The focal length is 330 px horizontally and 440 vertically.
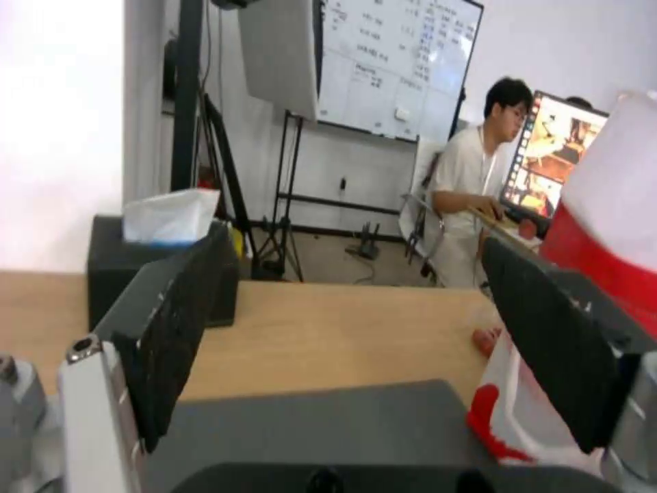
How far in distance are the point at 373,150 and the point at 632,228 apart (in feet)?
9.824

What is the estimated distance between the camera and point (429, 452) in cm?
45.7

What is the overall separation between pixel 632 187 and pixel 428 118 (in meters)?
3.087

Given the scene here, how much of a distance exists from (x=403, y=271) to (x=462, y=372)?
252.5 cm

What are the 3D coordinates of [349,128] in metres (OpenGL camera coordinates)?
(0.196, 0.777, -2.906)

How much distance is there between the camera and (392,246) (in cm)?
354.0

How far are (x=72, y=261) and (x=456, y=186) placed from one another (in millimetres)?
1907

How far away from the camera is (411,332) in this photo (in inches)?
27.10

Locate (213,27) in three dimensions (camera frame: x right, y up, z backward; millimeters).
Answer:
(-824, 1195, -2397)

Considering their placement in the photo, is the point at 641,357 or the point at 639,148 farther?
the point at 639,148

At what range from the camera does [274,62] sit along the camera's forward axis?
5.511ft

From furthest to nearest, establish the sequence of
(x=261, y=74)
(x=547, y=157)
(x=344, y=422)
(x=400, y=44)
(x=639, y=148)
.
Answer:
1. (x=400, y=44)
2. (x=261, y=74)
3. (x=547, y=157)
4. (x=344, y=422)
5. (x=639, y=148)

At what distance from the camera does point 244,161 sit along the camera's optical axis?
2777 mm

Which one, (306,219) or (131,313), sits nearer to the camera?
(131,313)

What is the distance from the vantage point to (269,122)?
2755 millimetres

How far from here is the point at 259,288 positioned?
2.194ft

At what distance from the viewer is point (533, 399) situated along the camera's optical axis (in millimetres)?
386
